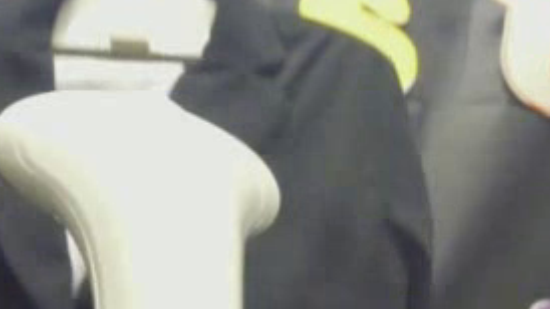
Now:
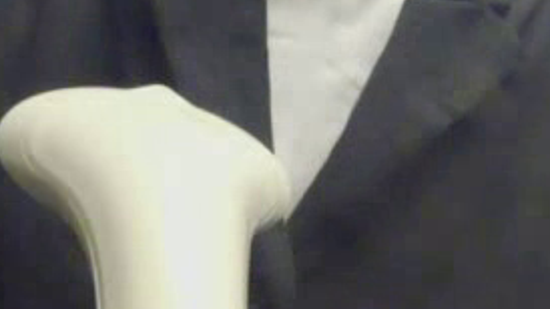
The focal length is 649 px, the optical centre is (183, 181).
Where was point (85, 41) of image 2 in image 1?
out of view
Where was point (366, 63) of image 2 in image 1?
hidden
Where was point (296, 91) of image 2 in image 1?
hidden
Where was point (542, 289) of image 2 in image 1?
out of view
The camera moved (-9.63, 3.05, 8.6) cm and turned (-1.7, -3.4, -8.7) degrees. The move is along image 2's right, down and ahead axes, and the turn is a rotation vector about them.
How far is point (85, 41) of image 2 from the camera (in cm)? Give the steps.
Same point in image 1: out of view, so can't triangulate
Depth ≈ 33.2 cm
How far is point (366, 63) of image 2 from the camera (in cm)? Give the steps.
Same point in image 1: hidden, so can't triangulate
Depth ≈ 34.0 cm
